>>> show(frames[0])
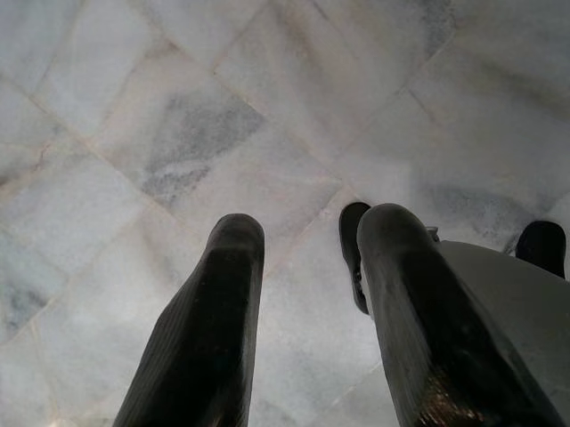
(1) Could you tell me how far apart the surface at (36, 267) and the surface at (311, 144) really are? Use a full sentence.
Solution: The vector from the surface at (36, 267) to the surface at (311, 144) has a length of 22.7 inches.
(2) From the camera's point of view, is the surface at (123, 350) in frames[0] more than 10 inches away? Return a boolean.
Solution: True
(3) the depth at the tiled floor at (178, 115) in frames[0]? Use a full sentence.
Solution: The distance from the camera to the tiled floor at (178, 115) in frames[0] is 25.4 inches.
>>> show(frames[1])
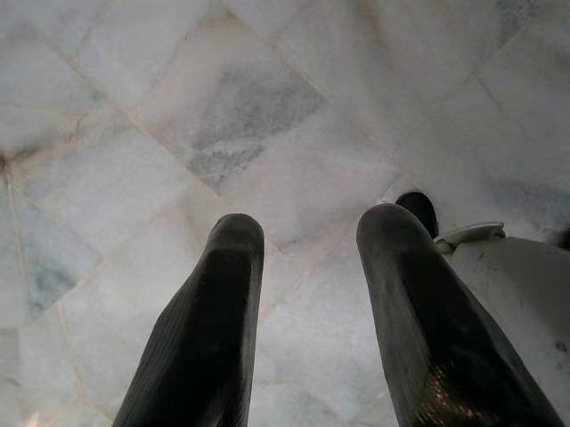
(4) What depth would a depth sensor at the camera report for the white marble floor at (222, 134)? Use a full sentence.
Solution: Looking through the camera, the white marble floor at (222, 134) is about 24.4 inches away.
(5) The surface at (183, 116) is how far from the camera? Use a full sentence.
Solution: The surface at (183, 116) is at a depth of 24.5 inches.
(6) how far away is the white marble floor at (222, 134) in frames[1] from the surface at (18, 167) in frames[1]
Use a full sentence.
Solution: The distance separating the surface at (18, 167) in frames[1] and the white marble floor at (222, 134) in frames[1] is roughly 15.2 inches.
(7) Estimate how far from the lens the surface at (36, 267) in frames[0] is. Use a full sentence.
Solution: Looking through the camera, the surface at (36, 267) in frames[0] is about 27.3 inches away.
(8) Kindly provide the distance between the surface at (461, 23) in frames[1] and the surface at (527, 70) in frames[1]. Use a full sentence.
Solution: As the crow flies, the surface at (461, 23) in frames[1] to the surface at (527, 70) in frames[1] is 5.1 inches.
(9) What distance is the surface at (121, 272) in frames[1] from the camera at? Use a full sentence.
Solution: From the lens, the surface at (121, 272) in frames[1] is about 25.8 inches away.
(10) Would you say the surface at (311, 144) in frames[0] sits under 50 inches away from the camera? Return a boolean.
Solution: True
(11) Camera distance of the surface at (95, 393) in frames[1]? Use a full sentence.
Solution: Looking through the camera, the surface at (95, 393) in frames[1] is about 26.5 inches away.
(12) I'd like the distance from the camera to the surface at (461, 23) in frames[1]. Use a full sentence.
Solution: The picture puts the surface at (461, 23) in frames[1] at a depth of 22.6 inches.
